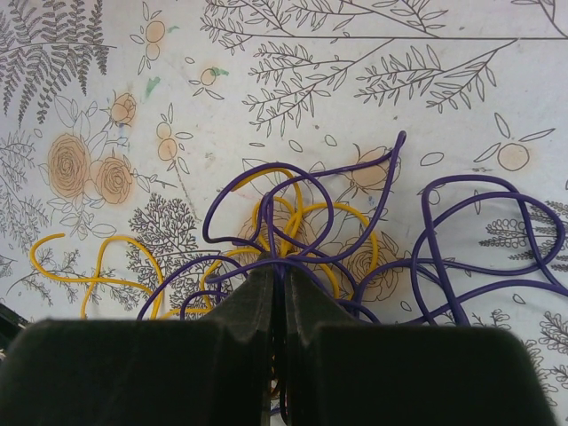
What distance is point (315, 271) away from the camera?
147 mm

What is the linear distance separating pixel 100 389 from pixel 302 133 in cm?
13.0

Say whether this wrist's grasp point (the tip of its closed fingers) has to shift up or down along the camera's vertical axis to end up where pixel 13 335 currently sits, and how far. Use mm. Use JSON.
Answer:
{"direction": "down", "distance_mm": 70}

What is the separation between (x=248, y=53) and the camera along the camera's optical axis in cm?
15.6

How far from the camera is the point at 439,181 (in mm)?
126

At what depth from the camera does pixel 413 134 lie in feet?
0.426

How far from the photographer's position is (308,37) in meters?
0.144

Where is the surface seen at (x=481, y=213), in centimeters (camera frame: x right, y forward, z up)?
(6.9, 12.2, 0.1)

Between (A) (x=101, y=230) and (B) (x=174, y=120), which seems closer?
(B) (x=174, y=120)

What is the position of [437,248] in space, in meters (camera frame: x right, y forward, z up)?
(0.057, 0.128, -0.012)

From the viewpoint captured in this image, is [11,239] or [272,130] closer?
[272,130]

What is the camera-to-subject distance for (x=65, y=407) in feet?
0.096

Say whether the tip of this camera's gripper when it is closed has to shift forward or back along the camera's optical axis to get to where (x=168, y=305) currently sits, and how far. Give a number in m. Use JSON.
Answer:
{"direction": "forward", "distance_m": 0.035}

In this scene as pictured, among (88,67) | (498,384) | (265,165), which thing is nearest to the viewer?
(498,384)

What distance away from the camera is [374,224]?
13.4 cm

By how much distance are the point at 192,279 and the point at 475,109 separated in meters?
0.144

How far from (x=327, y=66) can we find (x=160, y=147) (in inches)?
3.71

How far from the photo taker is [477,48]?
11.9cm

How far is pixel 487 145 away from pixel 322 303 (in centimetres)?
8.2

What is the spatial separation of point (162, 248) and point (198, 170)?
0.154 feet

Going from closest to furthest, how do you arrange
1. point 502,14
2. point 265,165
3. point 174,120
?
point 502,14 < point 265,165 < point 174,120

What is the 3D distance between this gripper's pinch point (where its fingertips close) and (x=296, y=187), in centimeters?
3.2

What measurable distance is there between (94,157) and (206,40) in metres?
0.096

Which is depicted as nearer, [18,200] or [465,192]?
[465,192]

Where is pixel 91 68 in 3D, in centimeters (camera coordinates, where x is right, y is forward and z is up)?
(-11.1, 19.8, 8.5)

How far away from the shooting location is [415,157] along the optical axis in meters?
0.130

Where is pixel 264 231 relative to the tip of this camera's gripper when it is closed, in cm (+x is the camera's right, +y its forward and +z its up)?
(-0.7, 0.8, 1.3)
